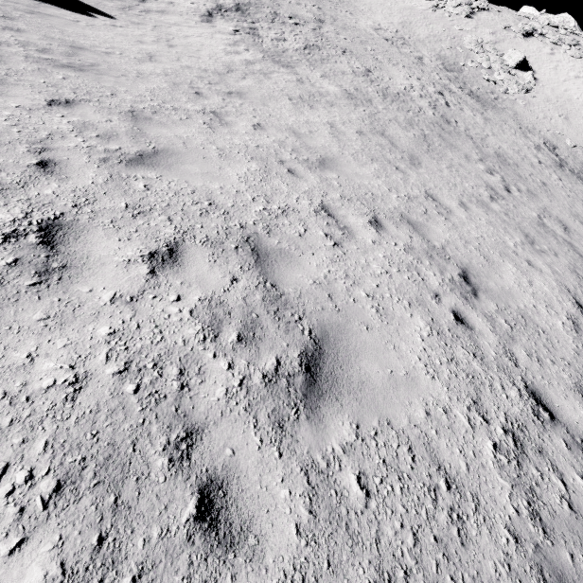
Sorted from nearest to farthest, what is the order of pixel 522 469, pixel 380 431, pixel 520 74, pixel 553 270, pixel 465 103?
pixel 380 431 < pixel 522 469 < pixel 553 270 < pixel 465 103 < pixel 520 74

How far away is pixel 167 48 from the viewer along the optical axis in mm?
10251

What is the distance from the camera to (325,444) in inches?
95.0

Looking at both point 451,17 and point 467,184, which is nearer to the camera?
point 467,184

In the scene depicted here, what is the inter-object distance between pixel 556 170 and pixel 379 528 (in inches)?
895

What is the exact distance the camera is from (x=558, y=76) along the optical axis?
3151cm

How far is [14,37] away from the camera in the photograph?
21.5ft

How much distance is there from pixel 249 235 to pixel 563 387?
15.9ft

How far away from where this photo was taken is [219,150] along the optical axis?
19.4 ft

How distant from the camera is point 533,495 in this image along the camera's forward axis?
2.84m

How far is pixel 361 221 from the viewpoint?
5.74 metres

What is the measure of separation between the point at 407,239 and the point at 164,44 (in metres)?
11.2

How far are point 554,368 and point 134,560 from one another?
219 inches

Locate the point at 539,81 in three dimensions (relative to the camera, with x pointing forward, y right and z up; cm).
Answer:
(3060, 2492, 2105)

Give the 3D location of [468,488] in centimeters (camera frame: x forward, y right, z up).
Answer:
(263, 151, -169)

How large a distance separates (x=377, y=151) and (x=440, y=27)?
37.7m

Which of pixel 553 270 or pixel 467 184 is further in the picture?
pixel 467 184

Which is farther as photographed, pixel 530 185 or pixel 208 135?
pixel 530 185

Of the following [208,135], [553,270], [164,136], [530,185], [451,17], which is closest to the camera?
[164,136]

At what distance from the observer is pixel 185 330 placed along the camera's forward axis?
8.73 feet

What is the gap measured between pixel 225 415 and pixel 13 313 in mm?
1744

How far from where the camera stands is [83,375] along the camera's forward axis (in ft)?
6.86

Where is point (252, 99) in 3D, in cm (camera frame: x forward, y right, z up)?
(926, -121, 589)
